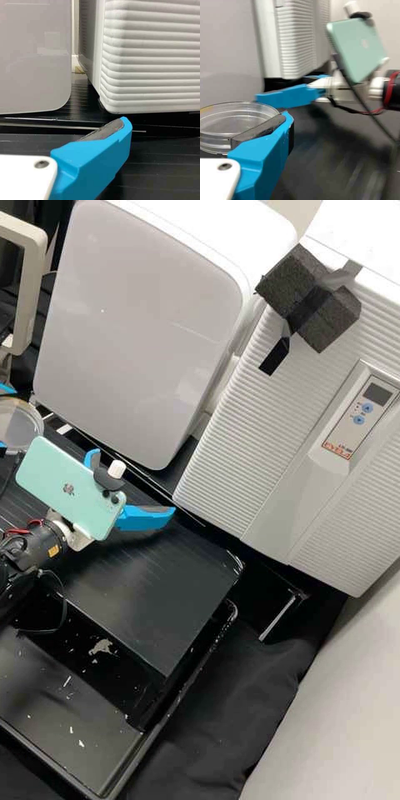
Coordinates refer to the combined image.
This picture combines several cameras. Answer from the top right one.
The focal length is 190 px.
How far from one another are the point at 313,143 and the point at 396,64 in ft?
2.30

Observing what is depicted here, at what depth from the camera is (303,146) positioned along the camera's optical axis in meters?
0.30

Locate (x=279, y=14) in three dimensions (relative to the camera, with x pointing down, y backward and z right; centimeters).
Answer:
(-21.1, -46.0, -5.0)

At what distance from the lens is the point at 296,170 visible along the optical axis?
9.77 inches

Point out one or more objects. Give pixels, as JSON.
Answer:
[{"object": "dish", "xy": [225, 124]}]

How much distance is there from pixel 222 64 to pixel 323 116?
0.23 meters

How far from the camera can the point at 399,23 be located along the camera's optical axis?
78.6cm

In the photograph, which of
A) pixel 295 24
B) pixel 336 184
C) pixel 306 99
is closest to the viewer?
pixel 336 184

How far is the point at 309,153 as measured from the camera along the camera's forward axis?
0.28 m

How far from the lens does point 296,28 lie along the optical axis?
0.48 metres

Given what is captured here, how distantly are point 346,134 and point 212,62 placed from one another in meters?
0.29

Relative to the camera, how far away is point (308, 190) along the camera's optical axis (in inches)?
8.67

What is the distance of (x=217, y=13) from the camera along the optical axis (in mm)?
353

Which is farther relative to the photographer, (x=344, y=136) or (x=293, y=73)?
(x=293, y=73)

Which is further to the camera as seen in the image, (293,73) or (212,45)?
(293,73)

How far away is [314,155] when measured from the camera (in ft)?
0.91

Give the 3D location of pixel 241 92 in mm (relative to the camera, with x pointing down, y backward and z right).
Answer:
(-17, -441, -139)

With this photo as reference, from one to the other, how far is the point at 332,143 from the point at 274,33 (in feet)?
1.03
